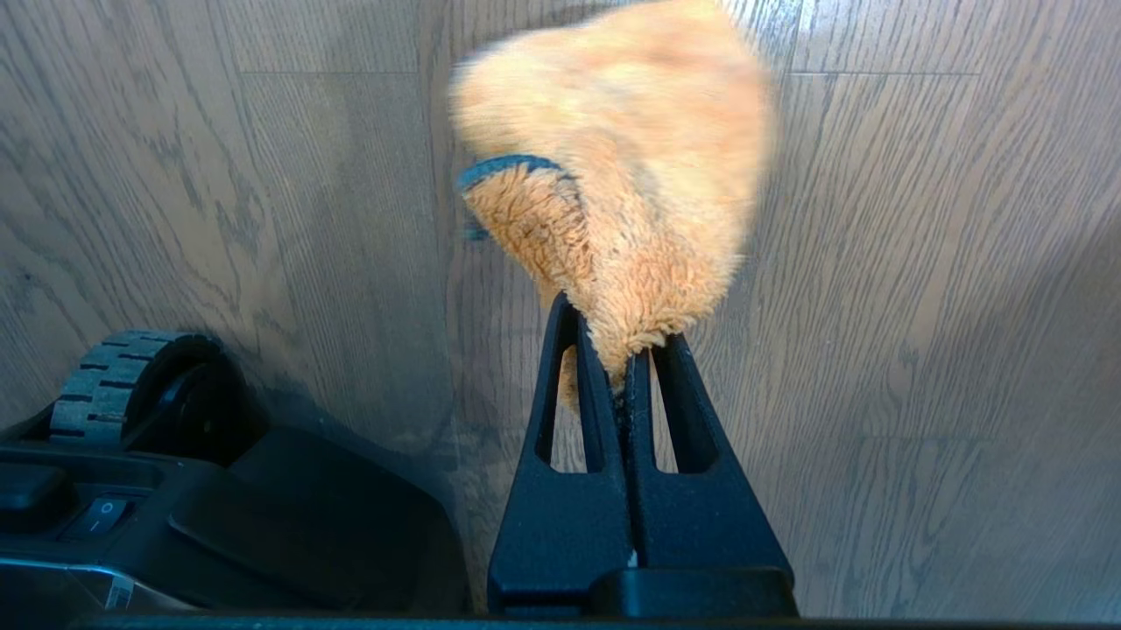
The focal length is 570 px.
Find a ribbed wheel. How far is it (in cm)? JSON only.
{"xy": [134, 364], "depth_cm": 40.1}
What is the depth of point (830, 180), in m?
0.396
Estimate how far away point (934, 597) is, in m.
0.620
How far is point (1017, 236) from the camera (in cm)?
41.5
